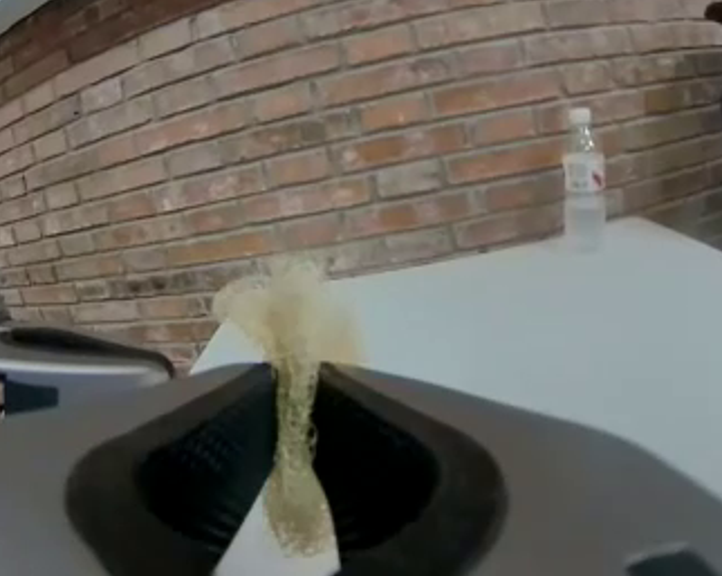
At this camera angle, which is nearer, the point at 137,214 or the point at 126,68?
the point at 126,68

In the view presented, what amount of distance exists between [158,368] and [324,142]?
0.48 metres

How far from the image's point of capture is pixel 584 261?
51.9cm

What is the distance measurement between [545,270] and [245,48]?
616 millimetres

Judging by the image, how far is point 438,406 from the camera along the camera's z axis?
0.294 feet

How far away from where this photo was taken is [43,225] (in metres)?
0.57

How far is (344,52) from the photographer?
0.46 m

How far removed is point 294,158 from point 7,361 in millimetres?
513

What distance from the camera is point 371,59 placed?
0.47 meters

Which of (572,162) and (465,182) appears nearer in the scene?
(572,162)

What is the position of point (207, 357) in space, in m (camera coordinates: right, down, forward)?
(-0.221, 0.111, 0.474)

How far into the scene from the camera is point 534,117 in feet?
1.70

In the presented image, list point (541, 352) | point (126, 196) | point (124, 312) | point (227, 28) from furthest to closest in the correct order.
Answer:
point (124, 312) → point (126, 196) → point (227, 28) → point (541, 352)

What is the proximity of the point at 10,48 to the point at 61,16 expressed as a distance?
190 millimetres

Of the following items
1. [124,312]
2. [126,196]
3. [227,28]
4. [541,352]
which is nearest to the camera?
[541,352]

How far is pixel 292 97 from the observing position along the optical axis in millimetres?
487

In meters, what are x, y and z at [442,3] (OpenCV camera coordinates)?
(0.158, -0.446, 0.426)

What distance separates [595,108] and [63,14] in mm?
1075

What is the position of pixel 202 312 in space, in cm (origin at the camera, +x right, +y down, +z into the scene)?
(-32.7, 6.3, 67.1)

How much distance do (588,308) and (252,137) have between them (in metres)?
0.57

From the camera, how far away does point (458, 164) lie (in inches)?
21.64

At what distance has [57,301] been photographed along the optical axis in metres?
0.67

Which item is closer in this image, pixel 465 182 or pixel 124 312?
pixel 465 182
